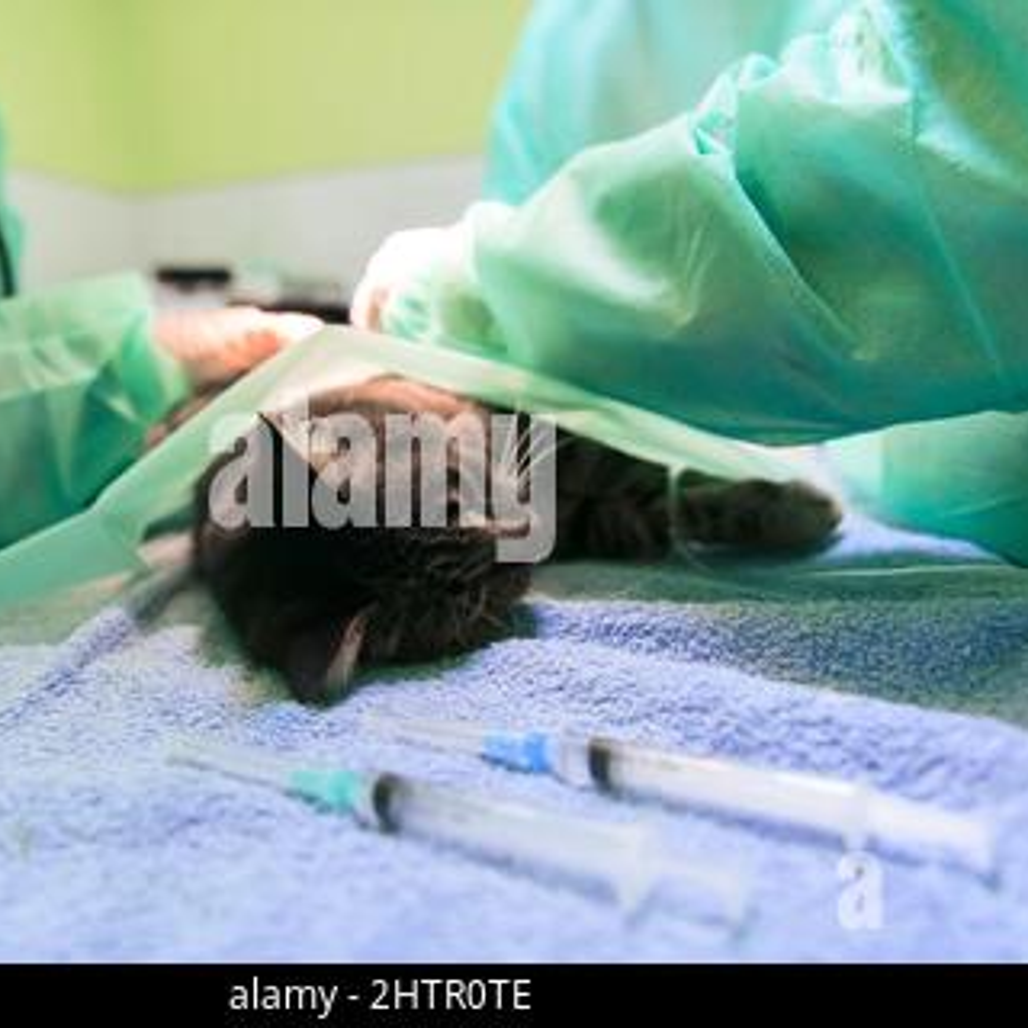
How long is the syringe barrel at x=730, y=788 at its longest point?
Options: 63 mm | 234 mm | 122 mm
63 mm

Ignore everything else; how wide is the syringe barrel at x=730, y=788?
10 mm.

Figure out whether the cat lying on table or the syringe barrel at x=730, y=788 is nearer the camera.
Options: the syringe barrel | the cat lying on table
the syringe barrel

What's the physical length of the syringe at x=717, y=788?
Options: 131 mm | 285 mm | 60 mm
131 mm

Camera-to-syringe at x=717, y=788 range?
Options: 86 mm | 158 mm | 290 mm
290 mm

